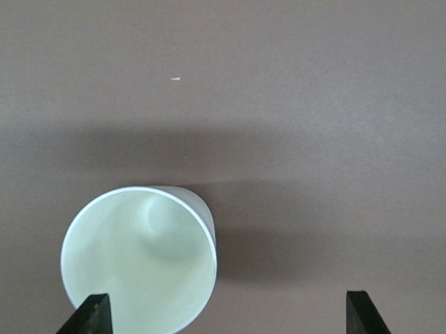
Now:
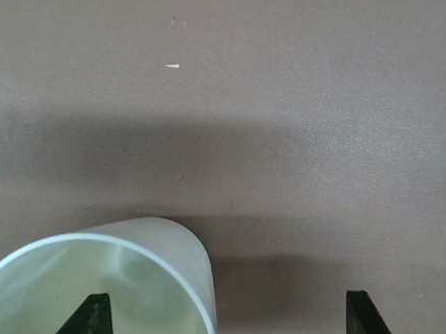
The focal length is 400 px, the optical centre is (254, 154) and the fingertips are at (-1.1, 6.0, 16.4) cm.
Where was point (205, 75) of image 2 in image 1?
[200, 85]
